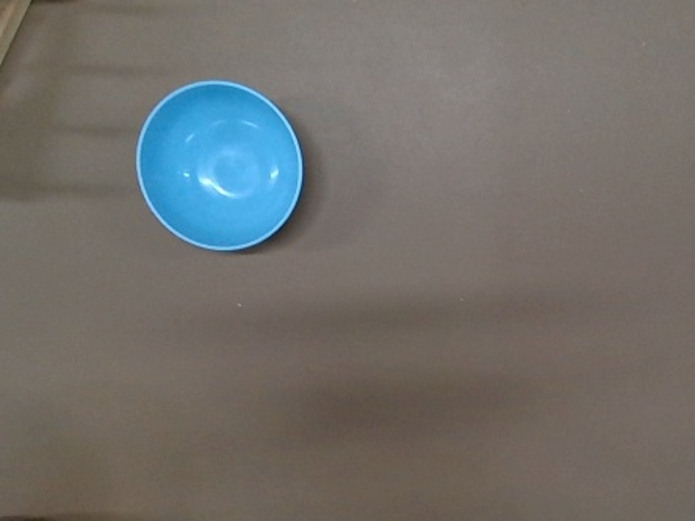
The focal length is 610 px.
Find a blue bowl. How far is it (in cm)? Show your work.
Pixel: (218, 150)
Edge pixels: (219, 82), (219, 249)
Apparent size = 249 - 82 = 167 px
Physical size ≈ 13.4 cm
Depth = focal length · physical size / apparent size = 610 · 13.4 / 167 = 48.9 cm
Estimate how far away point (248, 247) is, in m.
0.551
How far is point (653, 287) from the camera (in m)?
0.561
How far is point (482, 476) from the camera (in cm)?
59.8
